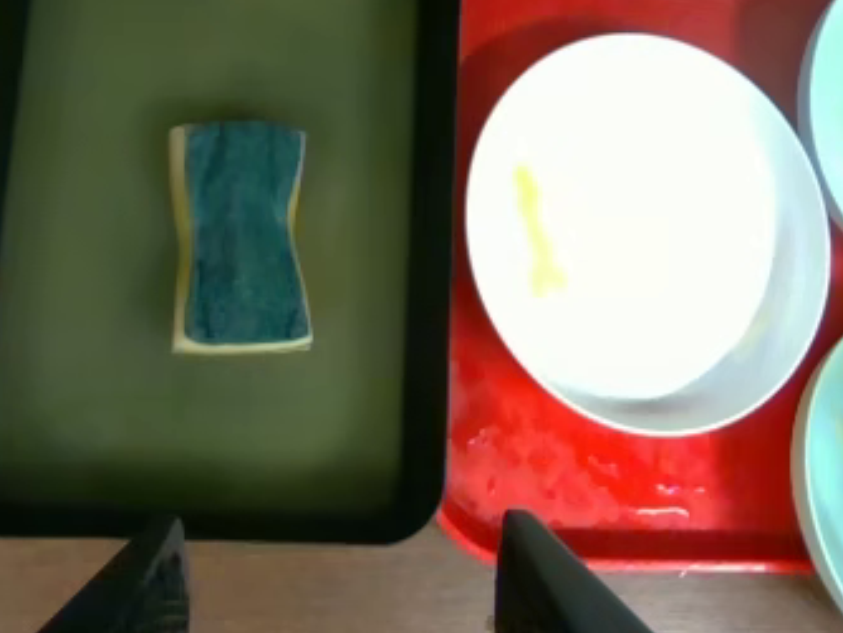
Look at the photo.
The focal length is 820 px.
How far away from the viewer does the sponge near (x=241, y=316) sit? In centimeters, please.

31.9 centimeters.

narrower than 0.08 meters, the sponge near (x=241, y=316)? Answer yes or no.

Yes.

